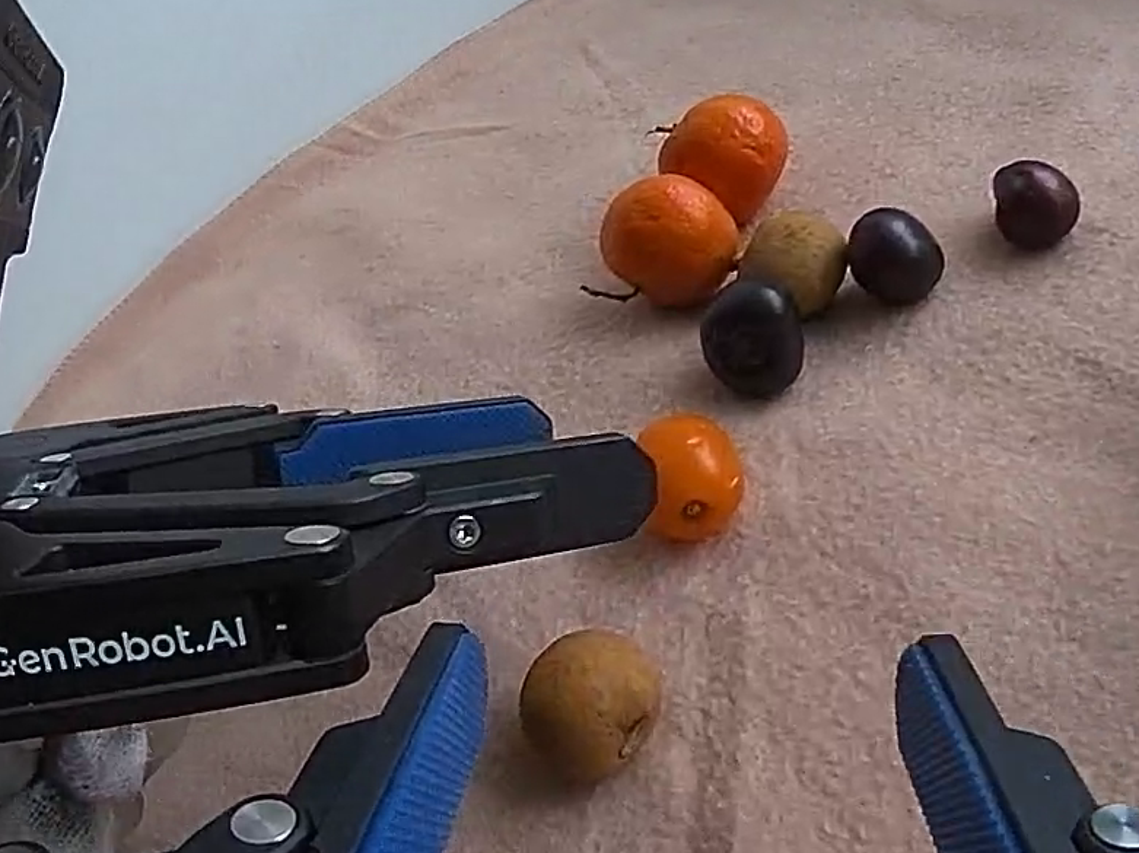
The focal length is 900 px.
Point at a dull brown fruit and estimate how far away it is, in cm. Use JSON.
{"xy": [591, 694], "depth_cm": 14.9}
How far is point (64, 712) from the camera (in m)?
0.083
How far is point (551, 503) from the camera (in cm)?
14.3
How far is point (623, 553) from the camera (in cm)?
19.0
